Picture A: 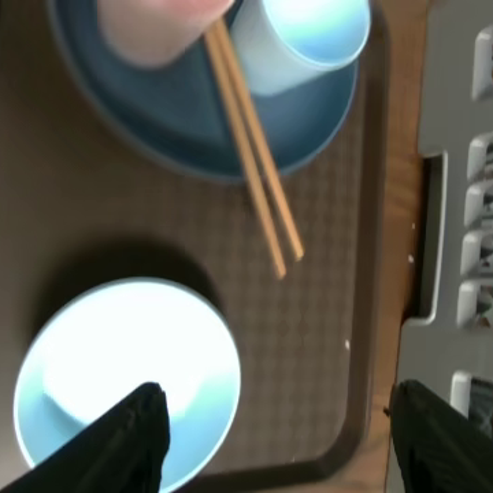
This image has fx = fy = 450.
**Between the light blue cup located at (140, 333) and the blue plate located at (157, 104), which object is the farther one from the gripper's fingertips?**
the blue plate

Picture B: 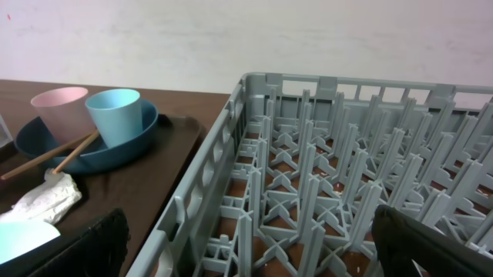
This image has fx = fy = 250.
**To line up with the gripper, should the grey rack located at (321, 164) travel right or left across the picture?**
left

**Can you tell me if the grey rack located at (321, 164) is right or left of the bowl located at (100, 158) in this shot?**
right

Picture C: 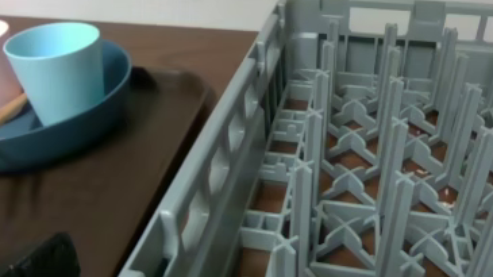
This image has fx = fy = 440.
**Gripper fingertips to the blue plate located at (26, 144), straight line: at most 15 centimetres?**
nope

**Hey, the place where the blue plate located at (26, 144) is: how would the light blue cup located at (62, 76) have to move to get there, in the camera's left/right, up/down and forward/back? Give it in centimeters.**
1.9 centimetres left; 5.3 centimetres down; 1.9 centimetres back

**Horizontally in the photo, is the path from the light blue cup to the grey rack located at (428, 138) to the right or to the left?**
right

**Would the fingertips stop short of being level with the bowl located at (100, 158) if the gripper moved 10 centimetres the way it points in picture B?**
yep

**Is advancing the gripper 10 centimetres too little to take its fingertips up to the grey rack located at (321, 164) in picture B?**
yep

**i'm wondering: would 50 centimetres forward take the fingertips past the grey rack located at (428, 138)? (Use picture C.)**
yep

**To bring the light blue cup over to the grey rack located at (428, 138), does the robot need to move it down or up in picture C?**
down

